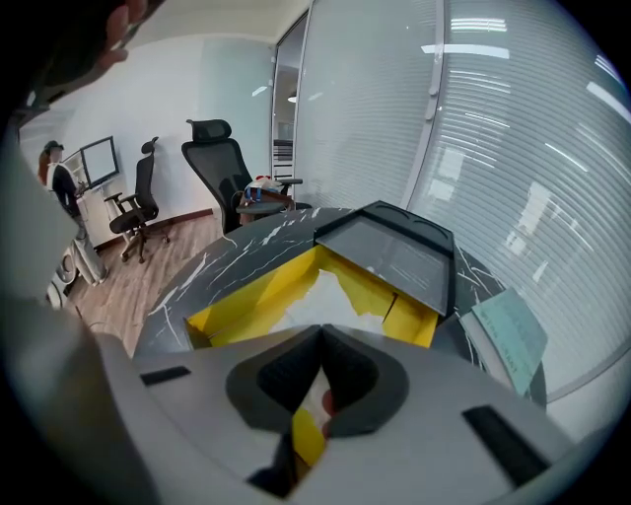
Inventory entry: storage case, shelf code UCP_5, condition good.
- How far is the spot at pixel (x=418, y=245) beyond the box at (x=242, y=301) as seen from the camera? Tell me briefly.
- Something like 7.8 cm.
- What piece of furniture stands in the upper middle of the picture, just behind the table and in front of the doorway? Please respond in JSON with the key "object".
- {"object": "office chair"}
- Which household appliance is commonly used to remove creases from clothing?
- A clothes iron
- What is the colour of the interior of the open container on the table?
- The interior of the container is yellow.
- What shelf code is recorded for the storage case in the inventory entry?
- UCP_5
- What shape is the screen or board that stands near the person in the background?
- It is rectangular.
